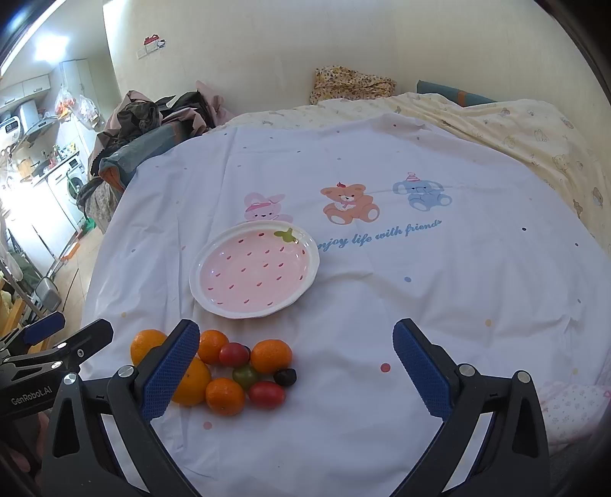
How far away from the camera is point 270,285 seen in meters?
0.340

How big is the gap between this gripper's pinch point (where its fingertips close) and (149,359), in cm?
8.2

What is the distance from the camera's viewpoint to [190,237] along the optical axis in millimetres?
429

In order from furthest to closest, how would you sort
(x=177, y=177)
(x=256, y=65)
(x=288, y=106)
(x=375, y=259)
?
(x=288, y=106), (x=256, y=65), (x=177, y=177), (x=375, y=259)

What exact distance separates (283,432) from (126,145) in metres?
0.729

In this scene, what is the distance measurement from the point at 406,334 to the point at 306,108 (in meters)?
1.236

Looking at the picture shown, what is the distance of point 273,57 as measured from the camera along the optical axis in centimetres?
115.8

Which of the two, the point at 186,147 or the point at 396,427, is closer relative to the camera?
the point at 396,427

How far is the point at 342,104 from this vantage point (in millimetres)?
1014

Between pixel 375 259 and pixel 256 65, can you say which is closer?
pixel 375 259

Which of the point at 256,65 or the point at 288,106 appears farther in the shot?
the point at 288,106

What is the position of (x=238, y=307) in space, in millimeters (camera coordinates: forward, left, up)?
(312, 80, -73)

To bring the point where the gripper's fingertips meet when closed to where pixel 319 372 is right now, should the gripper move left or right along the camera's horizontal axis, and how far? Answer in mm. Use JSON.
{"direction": "right", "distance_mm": 24}

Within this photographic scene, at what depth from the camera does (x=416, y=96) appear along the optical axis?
0.946 metres

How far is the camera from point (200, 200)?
513mm

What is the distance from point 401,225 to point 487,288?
0.595 ft

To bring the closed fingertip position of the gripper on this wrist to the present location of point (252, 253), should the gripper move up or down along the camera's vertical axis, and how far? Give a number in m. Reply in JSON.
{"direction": "up", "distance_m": 0.038}

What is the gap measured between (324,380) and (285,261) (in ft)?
0.654

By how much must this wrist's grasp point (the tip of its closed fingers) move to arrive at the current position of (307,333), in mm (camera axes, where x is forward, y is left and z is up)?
(141, -12, -58)

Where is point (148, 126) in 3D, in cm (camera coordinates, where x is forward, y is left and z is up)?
(66.8, 56.5, 48.8)

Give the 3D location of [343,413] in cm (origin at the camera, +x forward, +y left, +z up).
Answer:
(19.0, -4.7, -15.6)

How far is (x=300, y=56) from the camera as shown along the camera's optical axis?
117.3 centimetres

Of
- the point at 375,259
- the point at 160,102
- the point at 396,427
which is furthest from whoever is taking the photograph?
the point at 160,102

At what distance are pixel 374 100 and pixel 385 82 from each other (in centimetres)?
52.5

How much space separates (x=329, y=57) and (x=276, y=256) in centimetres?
160.1

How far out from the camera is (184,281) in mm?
350

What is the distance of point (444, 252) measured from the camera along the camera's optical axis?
0.312 metres
